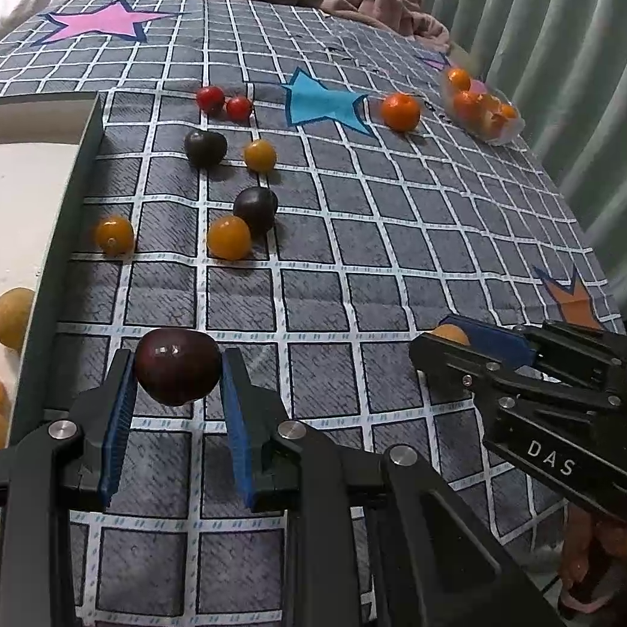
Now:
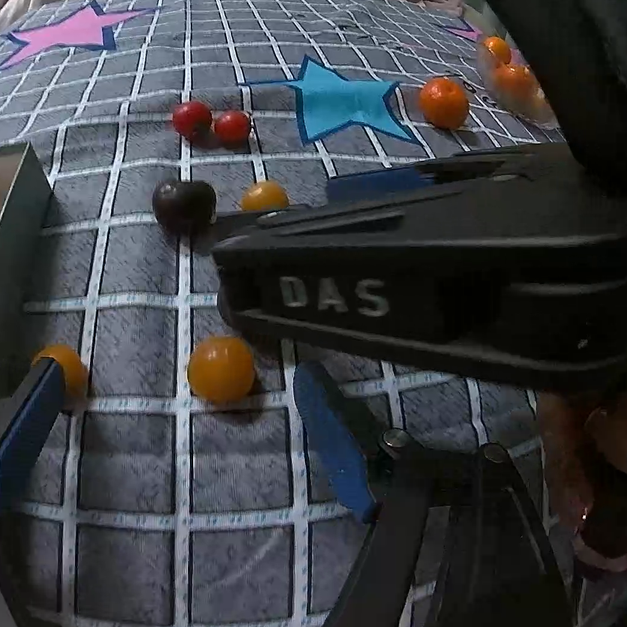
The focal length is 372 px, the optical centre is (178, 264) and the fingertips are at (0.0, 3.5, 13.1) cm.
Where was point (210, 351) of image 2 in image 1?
[223, 222]
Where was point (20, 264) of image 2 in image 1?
[86, 174]
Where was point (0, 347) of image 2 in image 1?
[73, 222]
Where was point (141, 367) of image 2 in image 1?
[174, 236]
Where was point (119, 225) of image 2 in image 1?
[158, 157]
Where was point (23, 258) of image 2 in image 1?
[88, 171]
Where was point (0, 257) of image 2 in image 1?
[80, 166]
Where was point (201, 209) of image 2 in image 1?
[217, 152]
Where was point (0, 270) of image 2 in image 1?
[79, 175]
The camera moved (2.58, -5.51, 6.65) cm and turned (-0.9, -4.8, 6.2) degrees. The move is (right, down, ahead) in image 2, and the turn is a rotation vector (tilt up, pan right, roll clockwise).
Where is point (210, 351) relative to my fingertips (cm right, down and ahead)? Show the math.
In image 1: (223, 222)
Lens distortion: small
Corrected for the turn = (223, 222) rotated by (0.9, 4.8, -6.2) degrees = (250, 209)
Parallax in y = 209 - 351 = -142 px
Pixels from centre = 209 - 264 = -55 px
Depth = (focal length * move down - pixels from centre * move ahead) / parallax = (372 * (-5.51) - (-55) * 6.65) / (-142) = (-2049.72 - (-365.75)) / (-142) = -1683.97 / (-142) = 11.9 cm
Right of the camera = (x - centre x) * depth / focal length = (210 - 178) * 11.9 / 372 = 1.0 cm
Down from the camera = (y - centre y) * depth / focal length = (351 - 264) * 11.9 / 372 = 2.8 cm
From the fingertips = (right, down, depth) - fingertips = (1.0, 2.8, 11.9) - (0.0, 3.5, 13.1) = (1.0, -0.7, -1.2) cm
Between the fingers? yes
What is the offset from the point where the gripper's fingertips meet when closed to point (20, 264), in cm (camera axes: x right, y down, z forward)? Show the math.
In image 1: (86, 174)
Lens distortion: small
Corrected for the turn = (86, 174) rotated by (0.9, 4.8, -6.2) degrees = (109, 178)
Parallax in x = 109 - 20 = 89 px
Pixels from centre = 109 - 178 = -69 px
Depth = (focal length * move right - pixels from centre * move ahead) / parallax = (372 * 2.58 - (-69) * 6.65) / 89 = (959.76 - (-458.85)) / 89 = 1418.61 / 89 = 15.9 cm
Right of the camera ≈ -7.3 cm
Down from the camera ≈ 0.0 cm
From the fingertips = (right, down, depth) - fingertips = (-7.3, 0.0, 15.9) - (0.0, 3.5, 13.1) = (-7.3, -3.5, 2.8) cm
Between the fingers? no
